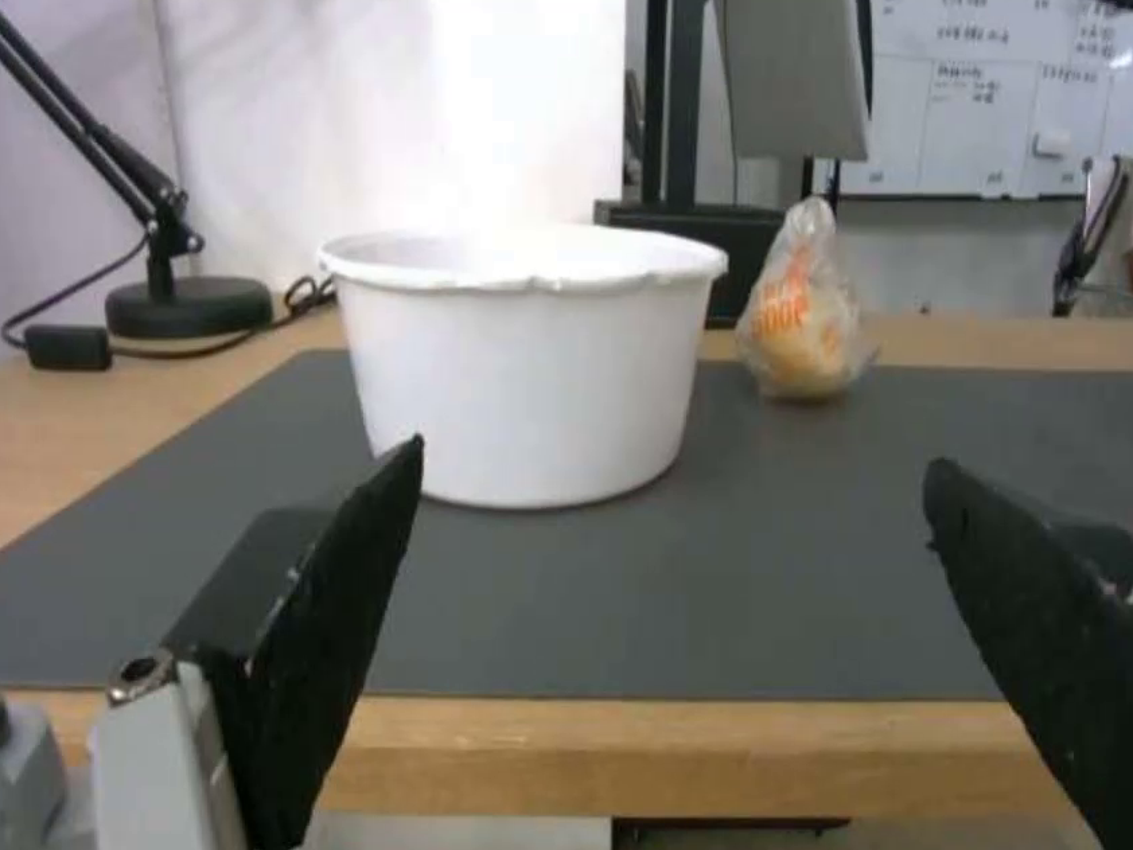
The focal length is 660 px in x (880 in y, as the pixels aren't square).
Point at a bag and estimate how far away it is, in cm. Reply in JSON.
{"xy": [803, 346], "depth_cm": 46.8}
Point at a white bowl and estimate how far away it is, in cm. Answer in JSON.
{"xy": [534, 350], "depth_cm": 30.5}
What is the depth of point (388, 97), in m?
0.782
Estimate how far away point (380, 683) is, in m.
0.236
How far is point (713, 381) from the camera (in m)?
0.554
